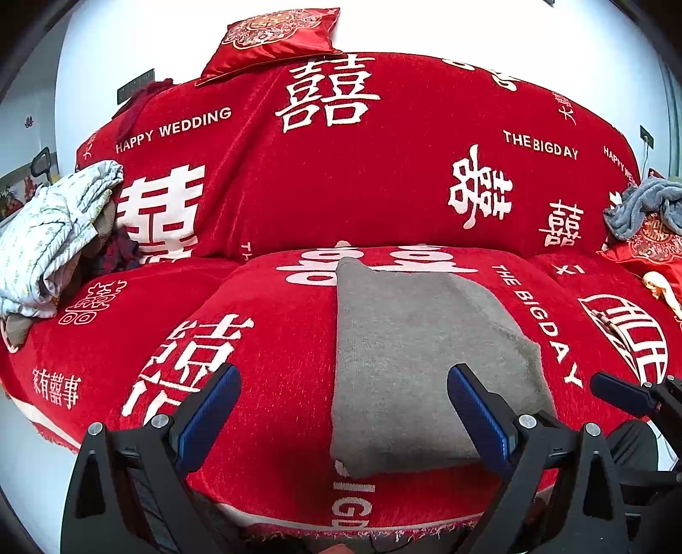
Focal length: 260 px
- depth at the spot at x=463, y=249: 60.3cm
- depth at the spot at x=443, y=252: 58.1cm
- depth at the spot at x=287, y=464: 20.1cm
- depth at the spot at x=220, y=480: 18.0cm
- depth at the spot at x=203, y=177: 57.9cm
- depth at the spot at x=146, y=283: 48.7cm
